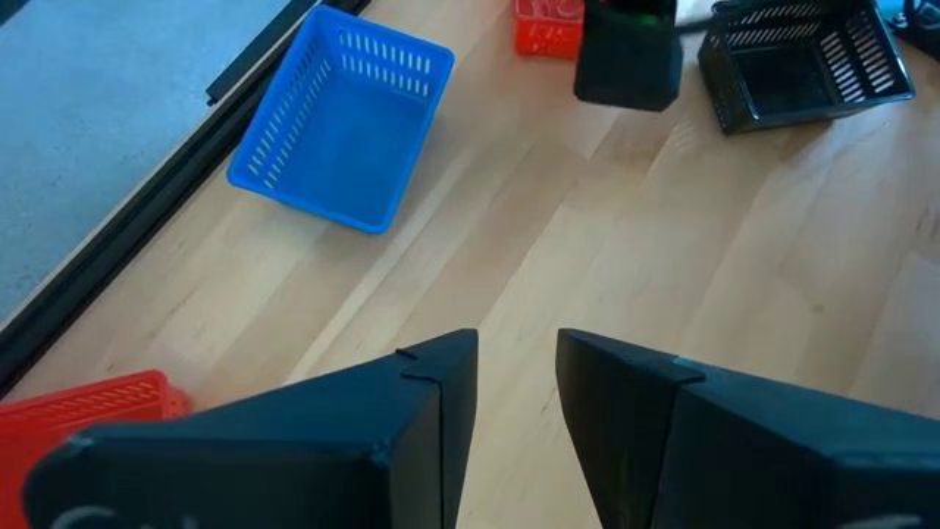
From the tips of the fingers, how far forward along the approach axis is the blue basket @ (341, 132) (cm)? 31.1 cm or so.
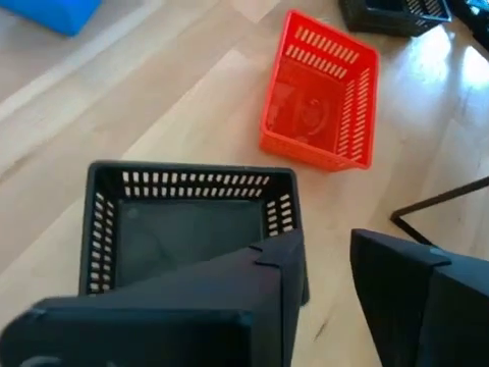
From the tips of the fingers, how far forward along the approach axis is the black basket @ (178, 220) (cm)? 16.7 cm or so.
